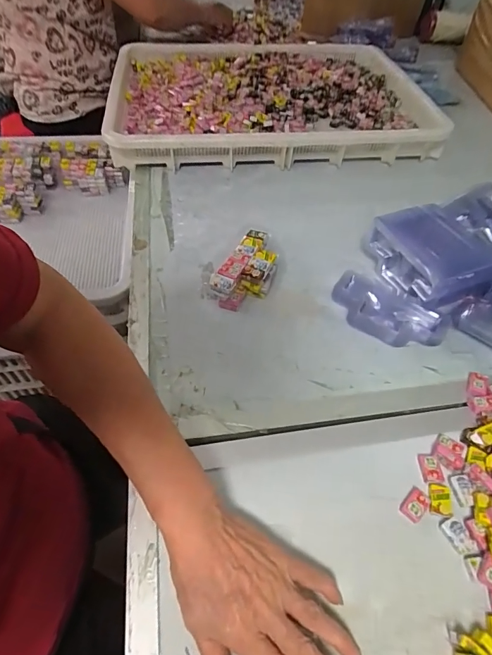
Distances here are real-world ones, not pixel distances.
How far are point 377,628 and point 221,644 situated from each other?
0.122 m

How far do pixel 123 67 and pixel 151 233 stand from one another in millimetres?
545

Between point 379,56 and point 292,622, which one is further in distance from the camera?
point 379,56

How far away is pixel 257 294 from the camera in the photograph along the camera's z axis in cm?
50.3

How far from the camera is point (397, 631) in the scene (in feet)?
1.000

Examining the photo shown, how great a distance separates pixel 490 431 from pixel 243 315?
0.962 feet

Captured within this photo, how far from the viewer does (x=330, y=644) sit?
0.941 ft

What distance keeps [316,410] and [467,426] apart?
0.155 metres

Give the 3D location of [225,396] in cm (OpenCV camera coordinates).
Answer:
(-2.2, 7.5, 42.5)

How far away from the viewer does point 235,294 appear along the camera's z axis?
0.491m

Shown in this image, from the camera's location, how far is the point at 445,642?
30.1 cm

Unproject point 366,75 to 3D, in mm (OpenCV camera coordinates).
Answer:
(275, -579, 904)

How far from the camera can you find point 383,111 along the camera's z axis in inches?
32.33

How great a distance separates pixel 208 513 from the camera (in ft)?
0.987

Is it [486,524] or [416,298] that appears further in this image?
[416,298]

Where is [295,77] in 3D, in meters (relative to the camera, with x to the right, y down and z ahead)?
(0.112, -0.566, 0.891)

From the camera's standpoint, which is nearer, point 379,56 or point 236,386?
point 236,386

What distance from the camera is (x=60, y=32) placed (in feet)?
2.924

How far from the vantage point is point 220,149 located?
2.213 ft

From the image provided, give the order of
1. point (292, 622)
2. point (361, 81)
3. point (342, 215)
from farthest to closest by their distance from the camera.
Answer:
point (361, 81) > point (342, 215) > point (292, 622)

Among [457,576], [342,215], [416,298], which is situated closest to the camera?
[457,576]

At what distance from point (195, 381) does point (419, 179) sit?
0.636 m

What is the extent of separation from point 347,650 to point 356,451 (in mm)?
155
